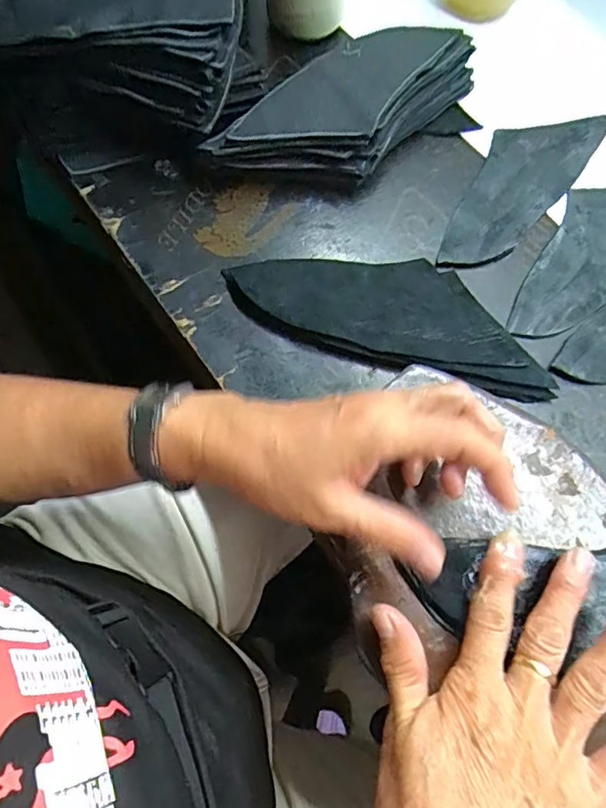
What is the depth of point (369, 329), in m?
0.34
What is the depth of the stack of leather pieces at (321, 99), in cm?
37.8
